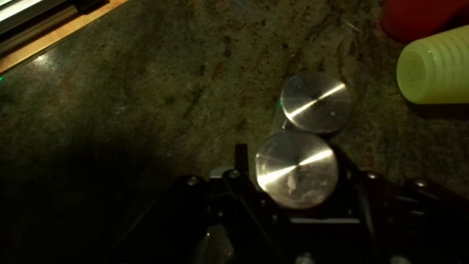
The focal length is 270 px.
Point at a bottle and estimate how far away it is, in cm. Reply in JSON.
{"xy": [434, 58], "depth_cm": 22.0}
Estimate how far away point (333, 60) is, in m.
0.285
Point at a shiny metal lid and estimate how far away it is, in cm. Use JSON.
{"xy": [297, 167], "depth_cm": 13.7}
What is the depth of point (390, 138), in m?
0.251
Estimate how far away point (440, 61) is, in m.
0.218
